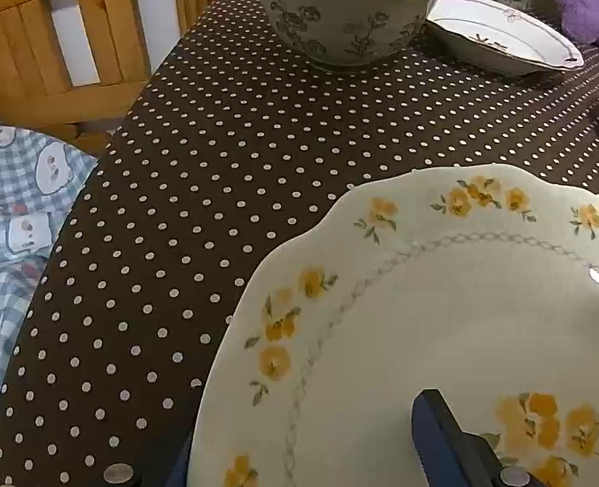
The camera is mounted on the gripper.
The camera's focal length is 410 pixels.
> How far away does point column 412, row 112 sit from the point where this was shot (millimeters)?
238 millimeters
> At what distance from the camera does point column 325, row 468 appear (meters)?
0.102 meters
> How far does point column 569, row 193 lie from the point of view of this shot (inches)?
5.7 inches
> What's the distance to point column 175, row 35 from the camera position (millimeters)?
566 millimeters
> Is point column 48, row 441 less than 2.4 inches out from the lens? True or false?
false
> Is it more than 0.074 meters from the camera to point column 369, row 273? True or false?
true
